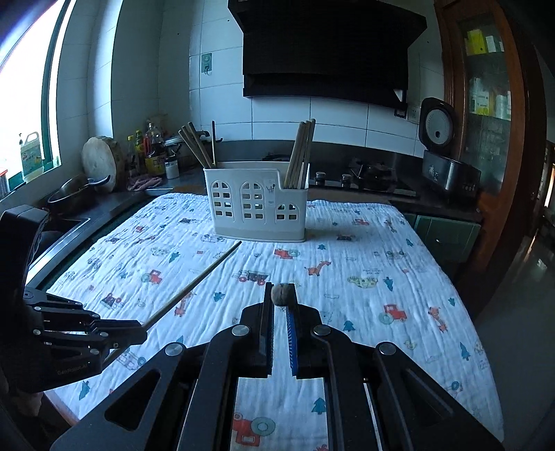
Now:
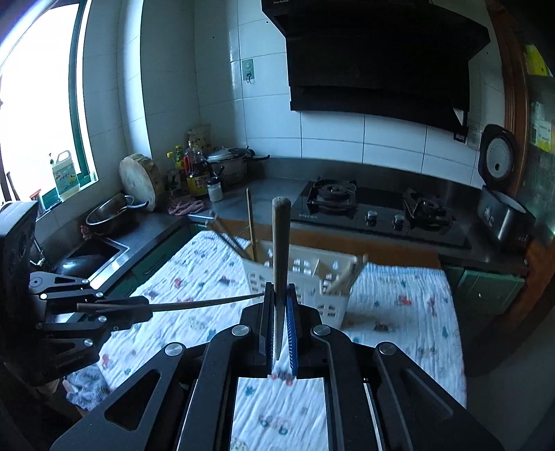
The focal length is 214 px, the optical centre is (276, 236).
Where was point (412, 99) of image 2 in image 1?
[354, 81]
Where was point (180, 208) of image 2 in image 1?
[139, 183]
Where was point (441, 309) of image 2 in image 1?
[399, 228]
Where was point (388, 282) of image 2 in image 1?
[342, 211]
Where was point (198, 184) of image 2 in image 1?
[156, 163]
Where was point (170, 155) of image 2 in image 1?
[131, 139]
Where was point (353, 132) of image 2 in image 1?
[300, 114]
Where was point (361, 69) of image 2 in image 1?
[308, 58]
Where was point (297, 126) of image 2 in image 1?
[249, 111]
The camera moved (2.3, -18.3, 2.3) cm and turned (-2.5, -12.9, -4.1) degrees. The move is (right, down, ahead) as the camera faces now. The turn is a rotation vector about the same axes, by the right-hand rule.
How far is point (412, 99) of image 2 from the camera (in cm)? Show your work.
Same point in image 1: (354, 81)
Lens distortion: too large to triangulate
Depth by eye ≈ 67.1 cm
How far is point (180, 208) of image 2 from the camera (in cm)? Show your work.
Same point in image 1: (139, 183)
Lens distortion: too large to triangulate
Depth by eye ≈ 87.0 cm
